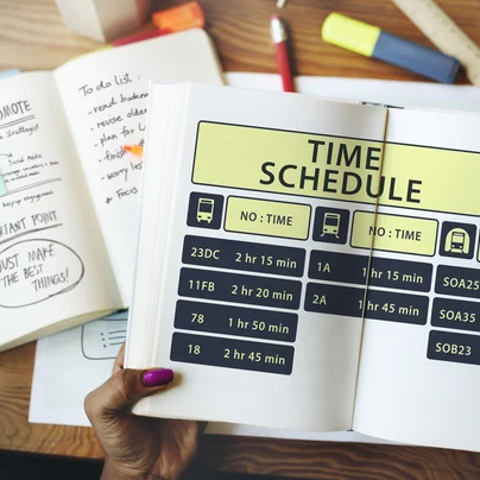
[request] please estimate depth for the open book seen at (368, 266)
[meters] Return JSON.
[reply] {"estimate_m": 0.508}
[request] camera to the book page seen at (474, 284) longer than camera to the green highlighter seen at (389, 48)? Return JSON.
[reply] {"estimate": false}
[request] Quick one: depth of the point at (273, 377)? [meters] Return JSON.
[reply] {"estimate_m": 0.506}
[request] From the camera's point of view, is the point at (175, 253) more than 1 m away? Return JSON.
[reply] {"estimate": false}
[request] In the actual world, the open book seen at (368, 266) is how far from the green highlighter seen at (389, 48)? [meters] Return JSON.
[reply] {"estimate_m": 0.195}
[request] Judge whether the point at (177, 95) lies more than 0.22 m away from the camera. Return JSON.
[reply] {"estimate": true}
